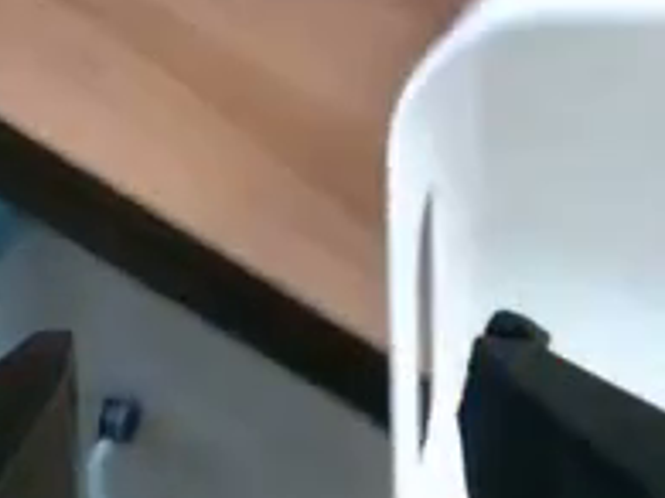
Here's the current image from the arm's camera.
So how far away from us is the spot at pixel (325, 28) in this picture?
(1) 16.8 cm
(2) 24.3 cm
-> 2
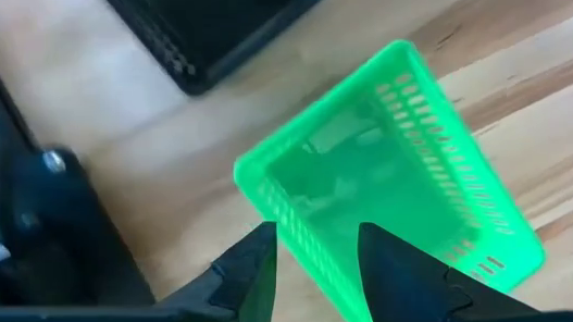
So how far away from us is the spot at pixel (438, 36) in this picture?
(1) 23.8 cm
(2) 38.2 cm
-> 1
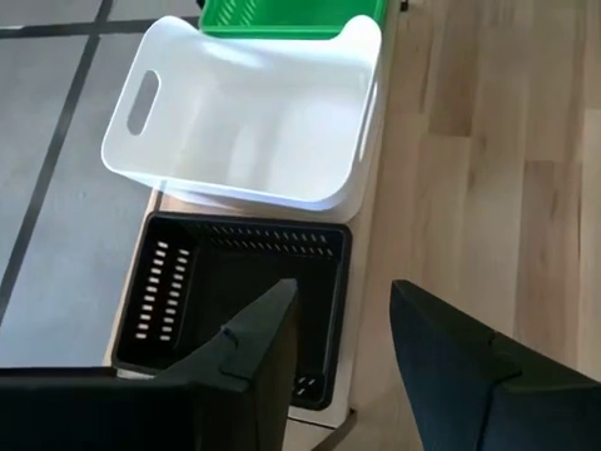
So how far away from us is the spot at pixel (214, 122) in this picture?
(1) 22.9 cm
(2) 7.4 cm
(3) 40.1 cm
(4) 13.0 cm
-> 3
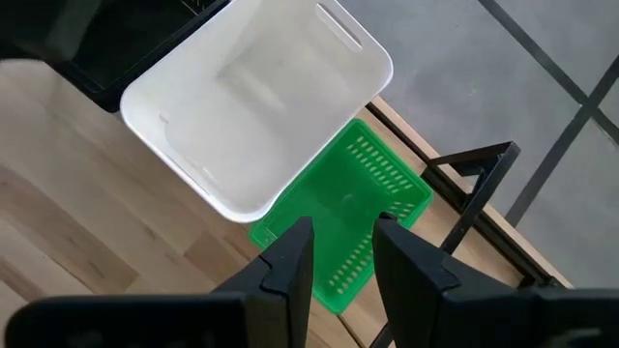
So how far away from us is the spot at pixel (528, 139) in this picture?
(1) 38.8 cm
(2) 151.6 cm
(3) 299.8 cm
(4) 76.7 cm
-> 2
